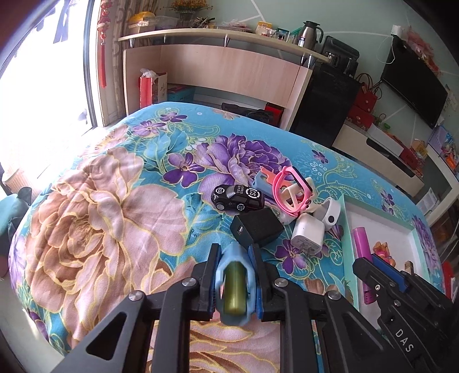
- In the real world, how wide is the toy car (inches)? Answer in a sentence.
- A grasp on the toy car requires a jaw opening of about 1.3 inches.
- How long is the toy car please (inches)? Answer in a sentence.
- Taking its longest dimension, the toy car measures about 2.8 inches.
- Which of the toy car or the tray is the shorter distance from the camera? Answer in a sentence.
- In the depth comparison of the toy car and the tray, the closer one is the toy car.
